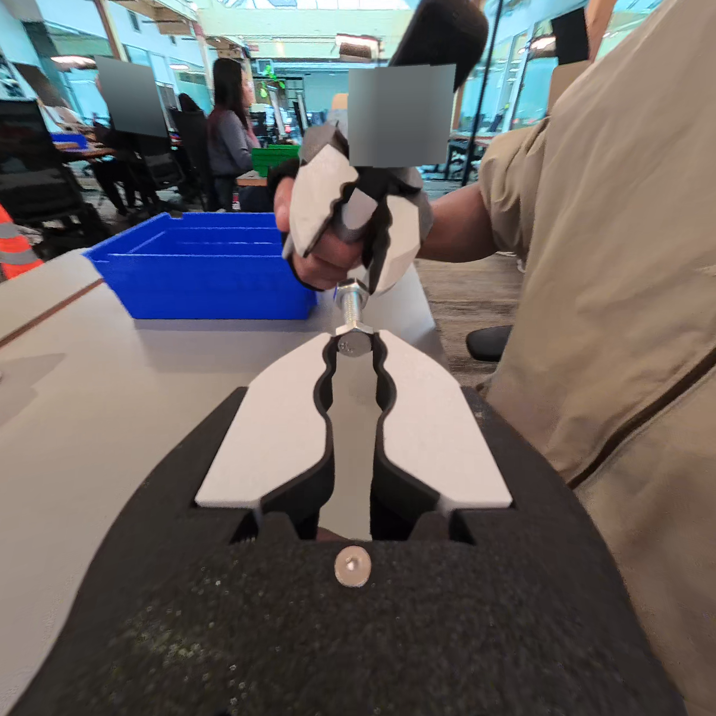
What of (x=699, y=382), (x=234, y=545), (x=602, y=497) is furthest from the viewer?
(x=602, y=497)

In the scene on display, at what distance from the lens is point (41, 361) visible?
372 mm

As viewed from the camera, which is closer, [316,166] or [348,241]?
[316,166]

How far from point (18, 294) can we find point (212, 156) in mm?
1784

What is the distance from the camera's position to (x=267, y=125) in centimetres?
387.6

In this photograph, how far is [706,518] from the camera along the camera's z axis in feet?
0.58

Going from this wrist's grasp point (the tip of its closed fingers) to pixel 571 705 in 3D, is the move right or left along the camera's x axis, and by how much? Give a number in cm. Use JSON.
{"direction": "right", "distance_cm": 2.7}

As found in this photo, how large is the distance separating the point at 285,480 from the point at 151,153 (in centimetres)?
398.4

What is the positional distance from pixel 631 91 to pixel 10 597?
1.832 ft

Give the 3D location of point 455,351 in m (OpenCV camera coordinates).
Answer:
(0.515, -0.033, 1.593)

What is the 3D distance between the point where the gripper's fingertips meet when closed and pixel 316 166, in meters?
0.10

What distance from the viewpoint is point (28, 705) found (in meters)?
0.04

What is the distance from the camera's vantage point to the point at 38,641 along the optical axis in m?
0.17

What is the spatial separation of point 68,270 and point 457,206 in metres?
0.73

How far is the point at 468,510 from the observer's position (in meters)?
0.06

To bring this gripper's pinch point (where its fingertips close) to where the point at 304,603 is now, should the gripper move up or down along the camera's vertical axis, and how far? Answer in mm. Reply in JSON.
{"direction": "down", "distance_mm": 46}

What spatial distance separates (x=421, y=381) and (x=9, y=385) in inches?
18.97

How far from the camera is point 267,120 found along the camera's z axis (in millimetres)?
4014

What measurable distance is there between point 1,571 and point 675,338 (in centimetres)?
47.9

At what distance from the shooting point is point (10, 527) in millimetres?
223

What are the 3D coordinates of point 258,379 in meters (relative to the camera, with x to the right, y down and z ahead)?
(-0.032, 0.007, 0.097)

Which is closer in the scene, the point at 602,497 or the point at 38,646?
the point at 38,646

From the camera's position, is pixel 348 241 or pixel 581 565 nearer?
pixel 581 565

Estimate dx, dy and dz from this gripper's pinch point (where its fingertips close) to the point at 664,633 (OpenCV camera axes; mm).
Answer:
(198, 186, 49)

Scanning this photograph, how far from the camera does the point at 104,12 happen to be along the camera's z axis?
4.84m

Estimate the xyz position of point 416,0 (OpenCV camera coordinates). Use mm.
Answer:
(908, -5533, 4645)

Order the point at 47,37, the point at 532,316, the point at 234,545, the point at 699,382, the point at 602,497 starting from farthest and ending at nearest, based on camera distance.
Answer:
the point at 47,37 > the point at 532,316 > the point at 602,497 > the point at 699,382 > the point at 234,545
